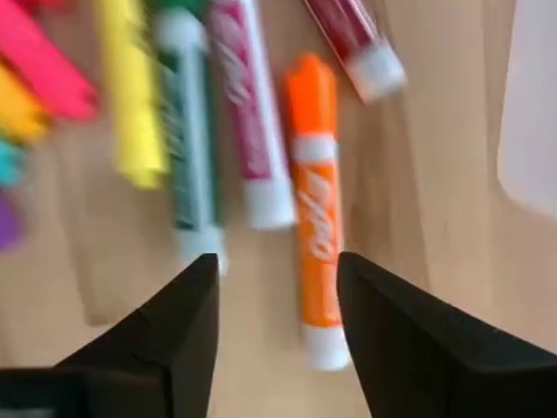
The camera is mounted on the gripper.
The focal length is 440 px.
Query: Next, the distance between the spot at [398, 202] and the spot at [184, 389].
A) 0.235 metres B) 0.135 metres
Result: B
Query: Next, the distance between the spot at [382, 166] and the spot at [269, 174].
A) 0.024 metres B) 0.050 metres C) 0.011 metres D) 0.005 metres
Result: B
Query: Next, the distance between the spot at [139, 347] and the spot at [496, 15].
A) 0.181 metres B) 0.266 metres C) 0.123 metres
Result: A
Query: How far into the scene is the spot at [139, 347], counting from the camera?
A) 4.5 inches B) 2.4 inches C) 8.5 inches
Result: B
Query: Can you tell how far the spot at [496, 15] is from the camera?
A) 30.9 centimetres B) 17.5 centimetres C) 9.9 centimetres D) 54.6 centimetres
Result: B
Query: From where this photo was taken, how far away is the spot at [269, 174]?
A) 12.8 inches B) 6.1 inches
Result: B
